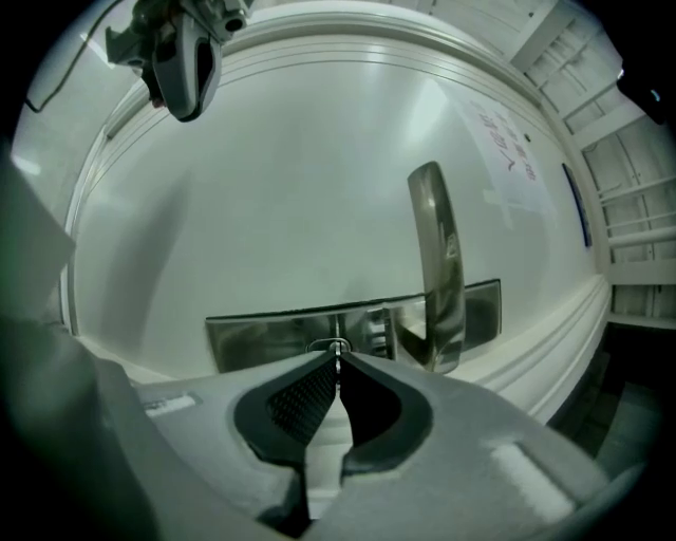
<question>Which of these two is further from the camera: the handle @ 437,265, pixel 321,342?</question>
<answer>It's pixel 321,342.</answer>
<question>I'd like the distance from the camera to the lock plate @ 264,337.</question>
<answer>Around 12.9 centimeters.</answer>
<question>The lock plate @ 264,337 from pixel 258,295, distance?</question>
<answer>Roughly 3.9 centimeters.</answer>
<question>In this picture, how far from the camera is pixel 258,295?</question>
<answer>Depth: 13.8 centimeters.</answer>
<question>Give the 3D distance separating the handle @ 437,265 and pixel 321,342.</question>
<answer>11.3 centimeters or so.</answer>
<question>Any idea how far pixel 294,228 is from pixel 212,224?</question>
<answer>It's about 9.3 centimeters.</answer>
